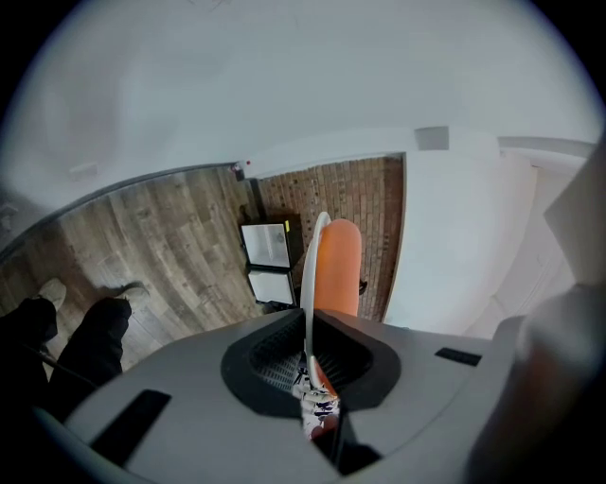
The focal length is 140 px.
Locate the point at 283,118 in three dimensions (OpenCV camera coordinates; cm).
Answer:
(-9.5, -54.2, 51.6)

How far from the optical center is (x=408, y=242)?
43.09 inches

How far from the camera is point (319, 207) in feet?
4.392

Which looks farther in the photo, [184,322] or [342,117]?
[184,322]

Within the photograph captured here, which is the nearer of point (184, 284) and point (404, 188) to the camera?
point (184, 284)

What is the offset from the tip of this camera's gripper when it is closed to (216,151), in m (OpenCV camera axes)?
(-0.535, -0.584, 0.579)

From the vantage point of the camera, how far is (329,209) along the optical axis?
1.320 m

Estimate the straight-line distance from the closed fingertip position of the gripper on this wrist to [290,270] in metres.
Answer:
1.112

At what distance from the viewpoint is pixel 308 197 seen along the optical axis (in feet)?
4.330

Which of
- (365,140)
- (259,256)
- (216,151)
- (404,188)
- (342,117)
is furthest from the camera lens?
(259,256)

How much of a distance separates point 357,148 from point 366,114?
30.9cm

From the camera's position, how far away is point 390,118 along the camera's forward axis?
56.3 cm

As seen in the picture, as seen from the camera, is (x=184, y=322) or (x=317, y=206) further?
(x=317, y=206)

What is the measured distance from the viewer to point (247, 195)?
1360mm

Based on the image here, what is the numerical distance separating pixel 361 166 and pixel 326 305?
125.2 centimetres

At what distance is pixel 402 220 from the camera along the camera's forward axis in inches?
42.41

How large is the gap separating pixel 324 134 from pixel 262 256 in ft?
3.677

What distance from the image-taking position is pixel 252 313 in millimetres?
1368

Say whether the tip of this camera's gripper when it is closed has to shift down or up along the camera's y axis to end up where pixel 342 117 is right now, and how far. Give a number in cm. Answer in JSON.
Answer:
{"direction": "up", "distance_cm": 67.2}

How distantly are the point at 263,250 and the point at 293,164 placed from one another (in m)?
0.779

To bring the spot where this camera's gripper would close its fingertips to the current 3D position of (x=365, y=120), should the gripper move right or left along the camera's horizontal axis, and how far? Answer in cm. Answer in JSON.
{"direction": "right", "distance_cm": 32.3}

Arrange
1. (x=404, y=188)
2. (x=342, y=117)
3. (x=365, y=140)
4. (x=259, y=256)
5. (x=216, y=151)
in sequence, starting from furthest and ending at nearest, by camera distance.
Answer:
1. (x=259, y=256)
2. (x=404, y=188)
3. (x=365, y=140)
4. (x=216, y=151)
5. (x=342, y=117)

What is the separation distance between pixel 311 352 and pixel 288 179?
1.377 m

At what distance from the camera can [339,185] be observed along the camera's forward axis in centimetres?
119.4

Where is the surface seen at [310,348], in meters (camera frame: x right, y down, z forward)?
(0.004, 0.085, 0.096)

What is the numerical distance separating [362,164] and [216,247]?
1359mm

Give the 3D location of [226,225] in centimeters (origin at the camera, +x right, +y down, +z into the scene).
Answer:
(-66.2, -12.8, 111.9)
